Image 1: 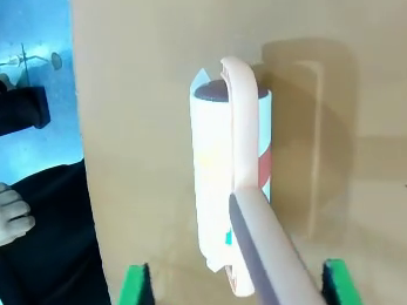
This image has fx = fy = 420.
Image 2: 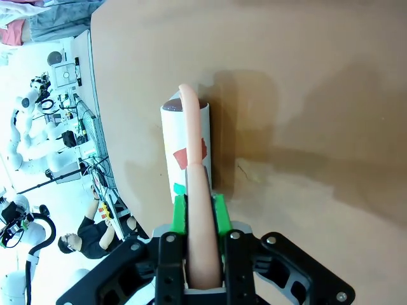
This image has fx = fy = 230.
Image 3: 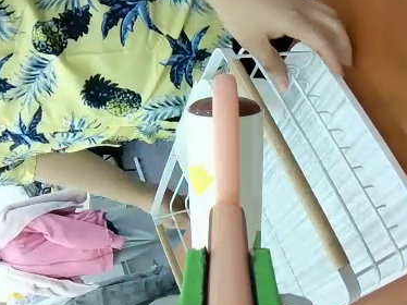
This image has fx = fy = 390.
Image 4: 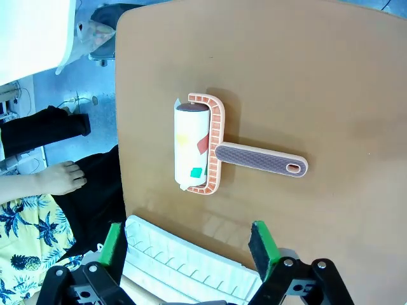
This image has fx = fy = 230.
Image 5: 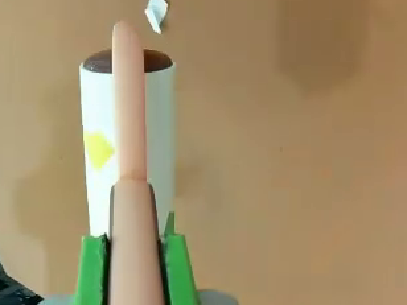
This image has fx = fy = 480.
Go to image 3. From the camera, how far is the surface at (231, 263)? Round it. 13cm
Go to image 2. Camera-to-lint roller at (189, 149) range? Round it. 16cm
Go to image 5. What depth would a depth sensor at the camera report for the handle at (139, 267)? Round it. 14cm
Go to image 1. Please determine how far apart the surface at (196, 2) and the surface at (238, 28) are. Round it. 4cm
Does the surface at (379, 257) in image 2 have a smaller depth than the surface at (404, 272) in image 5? yes
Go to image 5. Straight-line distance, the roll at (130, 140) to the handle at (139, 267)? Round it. 5cm
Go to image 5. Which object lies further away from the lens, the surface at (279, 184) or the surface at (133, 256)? the surface at (279, 184)
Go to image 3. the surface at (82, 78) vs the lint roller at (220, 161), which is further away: the surface at (82, 78)
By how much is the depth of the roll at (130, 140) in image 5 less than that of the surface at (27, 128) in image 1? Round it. 114cm
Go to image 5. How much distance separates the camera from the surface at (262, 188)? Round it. 37cm
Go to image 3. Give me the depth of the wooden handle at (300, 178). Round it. 34cm
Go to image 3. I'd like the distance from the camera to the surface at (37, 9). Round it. 45cm
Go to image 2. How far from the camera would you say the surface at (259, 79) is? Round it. 16cm
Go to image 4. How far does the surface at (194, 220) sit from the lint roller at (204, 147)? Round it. 17cm
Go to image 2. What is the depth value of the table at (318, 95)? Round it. 12cm
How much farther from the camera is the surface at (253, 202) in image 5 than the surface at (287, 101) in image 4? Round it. 14cm
